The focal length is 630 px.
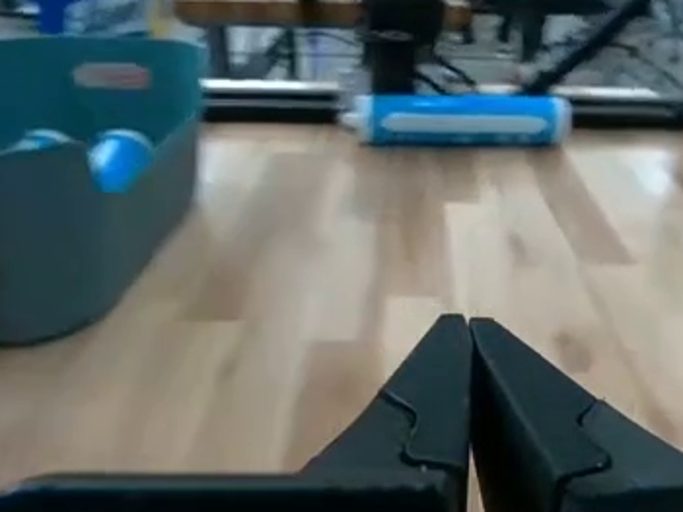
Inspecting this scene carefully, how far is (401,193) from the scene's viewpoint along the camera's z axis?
1.791 feet

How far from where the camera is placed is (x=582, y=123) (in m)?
0.683

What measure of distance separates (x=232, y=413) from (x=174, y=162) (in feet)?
0.686

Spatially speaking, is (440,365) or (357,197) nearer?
(440,365)

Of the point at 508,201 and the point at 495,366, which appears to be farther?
the point at 508,201

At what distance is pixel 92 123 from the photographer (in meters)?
0.567

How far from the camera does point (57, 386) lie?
348 millimetres

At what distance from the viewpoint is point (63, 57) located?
545 millimetres

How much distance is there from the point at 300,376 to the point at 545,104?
1.350 feet

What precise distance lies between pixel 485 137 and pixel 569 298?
11.13 inches

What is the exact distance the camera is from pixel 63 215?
341mm

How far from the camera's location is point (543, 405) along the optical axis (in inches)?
2.78

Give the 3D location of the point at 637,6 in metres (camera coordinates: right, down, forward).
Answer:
(0.307, -0.259, 0.614)

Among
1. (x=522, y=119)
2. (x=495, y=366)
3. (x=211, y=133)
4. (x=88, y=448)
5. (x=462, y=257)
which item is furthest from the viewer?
(x=211, y=133)

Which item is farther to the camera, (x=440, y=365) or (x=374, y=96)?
(x=374, y=96)

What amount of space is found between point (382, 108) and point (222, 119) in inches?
7.98

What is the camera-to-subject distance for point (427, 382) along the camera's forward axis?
78mm

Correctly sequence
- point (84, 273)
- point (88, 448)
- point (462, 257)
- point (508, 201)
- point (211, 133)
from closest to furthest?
point (88, 448) < point (84, 273) < point (462, 257) < point (508, 201) < point (211, 133)

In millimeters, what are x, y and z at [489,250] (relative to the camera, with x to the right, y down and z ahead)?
(109, -4, 453)

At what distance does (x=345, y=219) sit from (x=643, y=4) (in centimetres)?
40.0

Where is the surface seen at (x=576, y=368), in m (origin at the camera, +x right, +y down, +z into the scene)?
(0.129, 0.062, 0.333)

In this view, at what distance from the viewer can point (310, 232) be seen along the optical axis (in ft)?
1.595

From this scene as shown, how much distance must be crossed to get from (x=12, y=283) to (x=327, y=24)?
141.3cm
